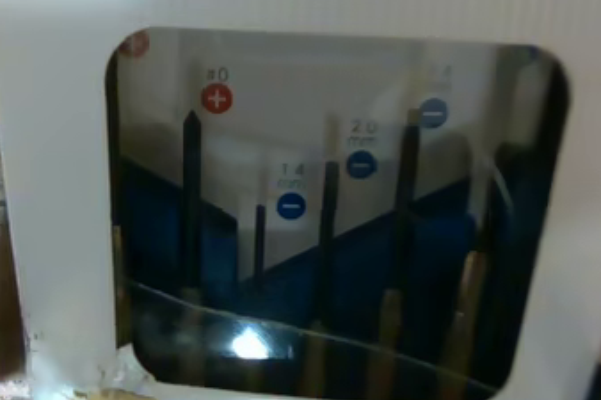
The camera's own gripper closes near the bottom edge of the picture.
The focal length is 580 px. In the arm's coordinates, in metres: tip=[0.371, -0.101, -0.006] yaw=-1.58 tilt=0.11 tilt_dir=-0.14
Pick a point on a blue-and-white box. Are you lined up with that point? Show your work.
Blue-and-white box: at (351, 278)
Spot straight below the gripper: (254, 397)
Gap right in the image ~ 0.013 m
Gap up in the image ~ 0.026 m
Image right, in the arm's axes = (cos(yaw), sin(yaw)) = (cos(-1.58), sin(-1.58)) = (-0.009, -1.000)
Image up, in the arm's axes = (-sin(yaw), cos(yaw)) = (1.000, -0.009)
Move = gap right * image right + gap up * image up = 0.013 * (-0.009, -1.000) + 0.026 * (1.000, -0.009) = (0.026, -0.013) m
Target = tip + move = (0.371, -0.101) + (0.026, -0.013) = (0.397, -0.114) m
Length of the move = sqrt(0.026**2 + (-0.013)**2) = 0.029 m
Lined up (within 0.02 m)? 0.029 >= 0.02, so no
